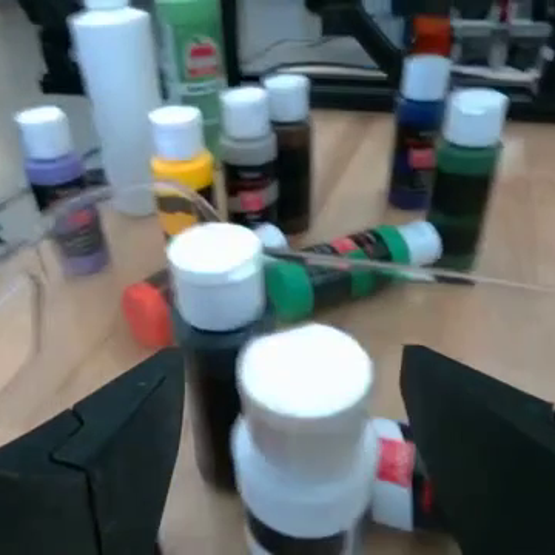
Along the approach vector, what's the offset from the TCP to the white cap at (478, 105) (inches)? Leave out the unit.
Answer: 6.6
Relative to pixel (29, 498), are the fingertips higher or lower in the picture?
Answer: higher
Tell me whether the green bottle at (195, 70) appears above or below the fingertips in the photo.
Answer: above
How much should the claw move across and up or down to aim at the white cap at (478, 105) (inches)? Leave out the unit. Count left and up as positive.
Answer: [-4.2, 2.0]
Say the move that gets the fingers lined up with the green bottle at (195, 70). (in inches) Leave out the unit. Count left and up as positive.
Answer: [1.9, 2.8]
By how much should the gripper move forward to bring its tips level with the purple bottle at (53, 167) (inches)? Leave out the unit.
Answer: 7.5
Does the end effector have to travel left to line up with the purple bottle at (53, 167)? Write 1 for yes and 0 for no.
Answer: 1
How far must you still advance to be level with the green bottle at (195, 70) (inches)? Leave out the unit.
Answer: 13.0
